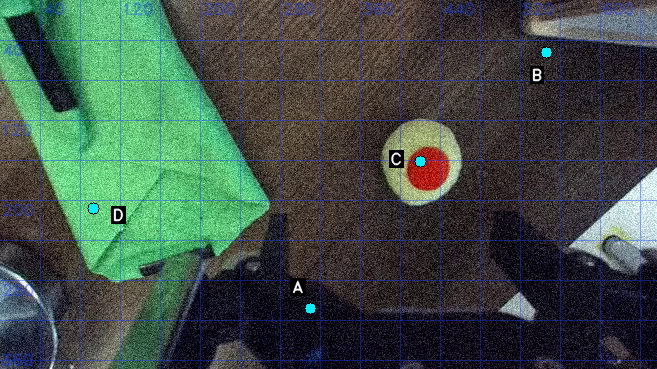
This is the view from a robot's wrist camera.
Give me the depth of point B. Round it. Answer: 0.25 meters or so.
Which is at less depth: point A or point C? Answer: That would be point A.
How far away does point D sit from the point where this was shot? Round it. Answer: Roughly 0.23 meters from the viewpoint.
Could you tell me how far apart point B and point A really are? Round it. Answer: Somewhere around 0.25 meters.
